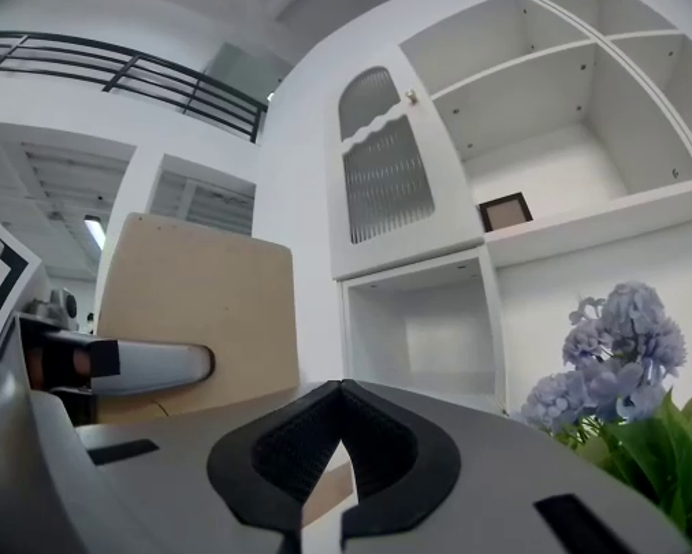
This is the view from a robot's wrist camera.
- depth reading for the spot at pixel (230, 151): 143.2 cm.
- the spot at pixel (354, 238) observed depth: 41.8 cm.
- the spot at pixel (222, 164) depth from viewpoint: 137.9 cm.
